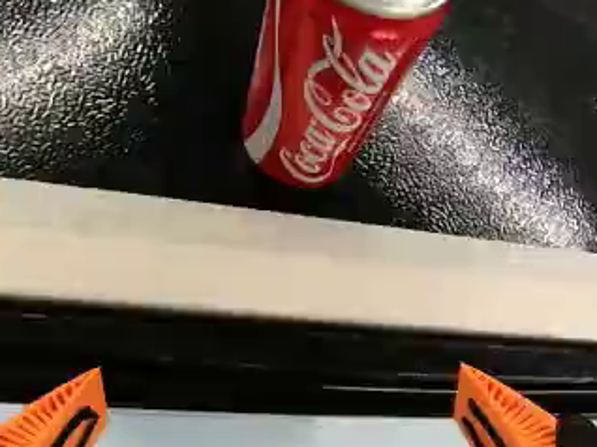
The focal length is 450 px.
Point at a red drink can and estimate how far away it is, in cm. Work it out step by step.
Location: (342, 46)
Edge pixels: (267, 2), (410, 68)
Size in the image = sqrt((410 - 267)^2 + (68 - 2)^2) = 157 px
Real size: about 5.3 cm
Distance = focal length * real size / size in the image = 450 * 5.3 / 157 = 15.2 cm
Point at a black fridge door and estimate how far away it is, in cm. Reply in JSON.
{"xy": [228, 361], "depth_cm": 18.8}
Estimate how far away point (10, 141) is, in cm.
19.2
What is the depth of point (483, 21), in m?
0.288
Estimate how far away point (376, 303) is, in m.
0.210
